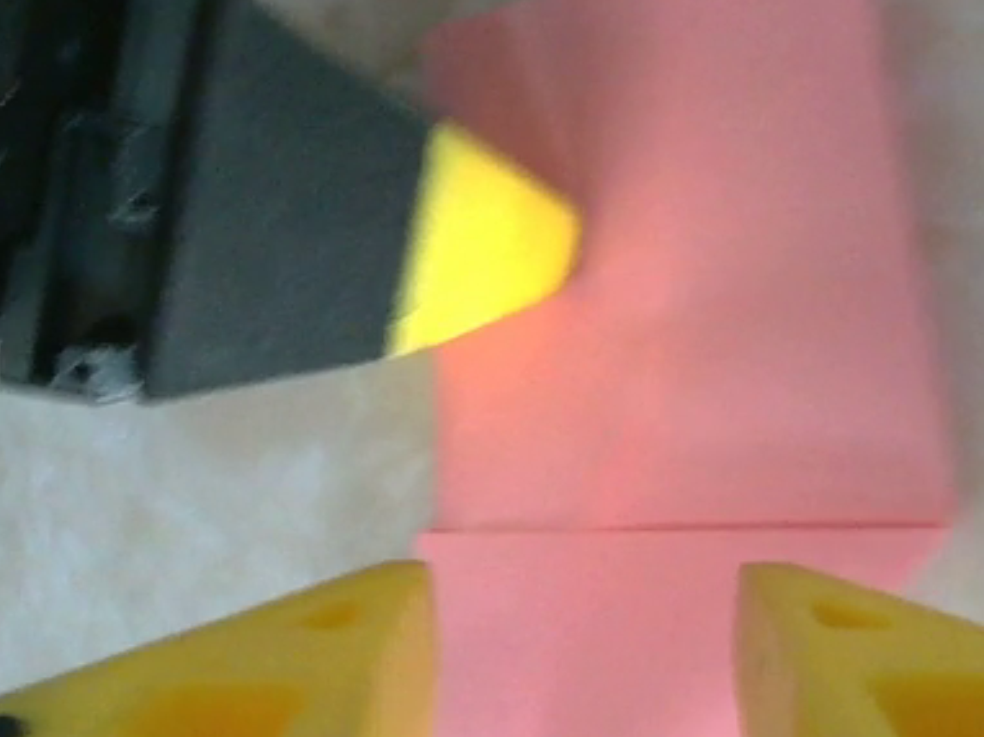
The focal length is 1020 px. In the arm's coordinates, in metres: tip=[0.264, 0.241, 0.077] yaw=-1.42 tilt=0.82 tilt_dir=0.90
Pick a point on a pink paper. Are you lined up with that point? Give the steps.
Pink paper: pixel (722, 405)
Where the gripper would land if lowered straight down: (863, 513)
Error right in the image ~ -0.023 m
Error up in the image ~ 0.015 m
Image right, in the arm's axes = (cos(yaw), sin(yaw)) = (cos(-1.42), sin(-1.42)) = (0.150, -0.989)
Image up, in the arm's axes = (-sin(yaw), cos(yaw)) = (0.989, 0.150)
Move = error right * image right + error up * image up = -0.023 * (0.150, -0.989) + 0.015 * (0.989, 0.150) = (0.011, 0.025) m
Goal = tip + move = (0.264, 0.241) + (0.011, 0.025) = (0.275, 0.266) m
Length of the move = sqrt(0.011**2 + 0.025**2) = 0.027 m
Lined up (within 0.02 m)? 0.027 >= 0.02, so no
